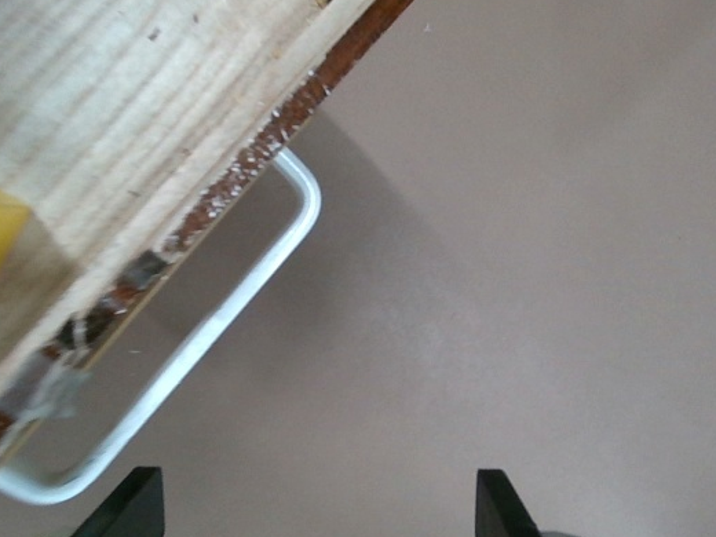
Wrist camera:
Query: Does the handle lie closer than 8.4 cm to the tips of the claw?
Result: No.
